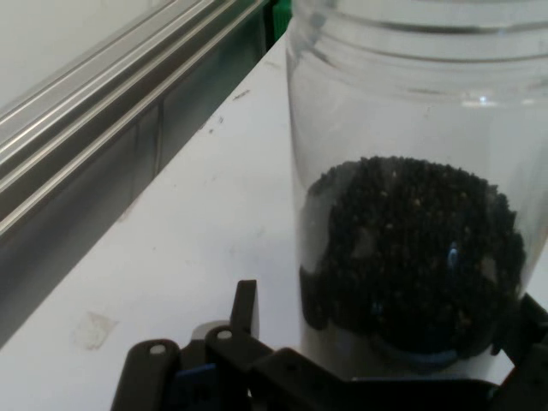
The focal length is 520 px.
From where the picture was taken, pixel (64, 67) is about 0.52 m away.
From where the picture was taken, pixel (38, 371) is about 0.25 m away.
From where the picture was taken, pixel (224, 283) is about 0.28 m away.
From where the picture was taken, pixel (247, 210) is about 0.32 m away.
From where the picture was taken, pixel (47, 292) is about 0.57 m away.
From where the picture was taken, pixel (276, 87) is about 0.44 m away.
